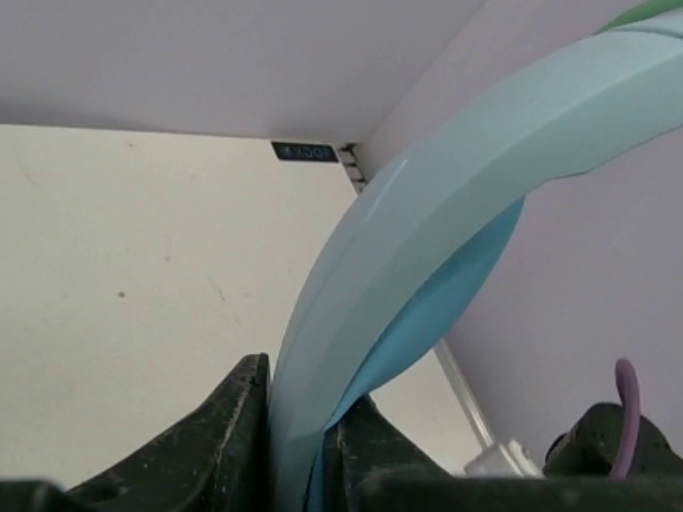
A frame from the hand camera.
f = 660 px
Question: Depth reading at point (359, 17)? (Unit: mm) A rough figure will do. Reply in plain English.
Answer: The scene depth at point (359, 17) is 796 mm.

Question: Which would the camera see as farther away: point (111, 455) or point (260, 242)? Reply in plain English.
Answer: In this photo, of point (111, 455) and point (260, 242), the more distant one is point (260, 242).

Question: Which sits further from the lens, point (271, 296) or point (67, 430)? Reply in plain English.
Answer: Out of point (67, 430) and point (271, 296), the one further from the camera is point (271, 296).

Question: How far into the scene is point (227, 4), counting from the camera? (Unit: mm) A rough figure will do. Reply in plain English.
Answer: Looking through the camera, point (227, 4) is about 697 mm away.

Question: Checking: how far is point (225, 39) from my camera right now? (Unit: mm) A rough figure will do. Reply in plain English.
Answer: The depth of point (225, 39) is 737 mm.

